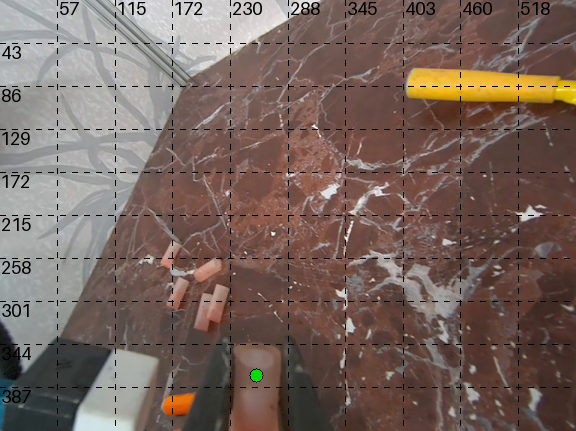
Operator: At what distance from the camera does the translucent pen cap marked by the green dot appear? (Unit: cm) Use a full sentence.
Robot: The distance from the camera to the translucent pen cap marked by the green dot is 8.7 cm.
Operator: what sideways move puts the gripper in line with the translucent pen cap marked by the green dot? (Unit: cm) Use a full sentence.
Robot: The left/right gap between the gripper fingers and the translucent pen cap marked by the green dot measures 0.2 cm right.
